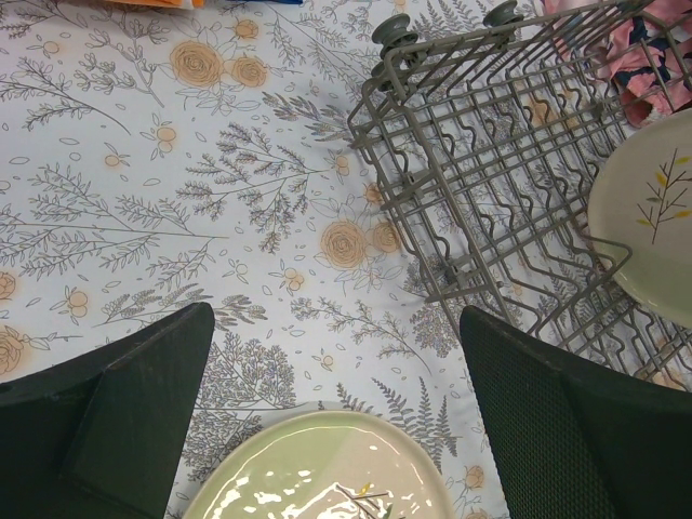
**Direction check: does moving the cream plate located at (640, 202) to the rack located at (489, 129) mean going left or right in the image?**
left

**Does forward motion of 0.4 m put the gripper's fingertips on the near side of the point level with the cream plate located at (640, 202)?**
no

